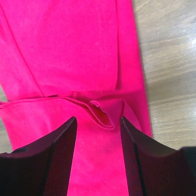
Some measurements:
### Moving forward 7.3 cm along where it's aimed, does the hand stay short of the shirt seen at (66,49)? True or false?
True.

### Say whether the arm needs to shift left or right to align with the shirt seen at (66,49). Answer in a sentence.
Pretty sure it's left.

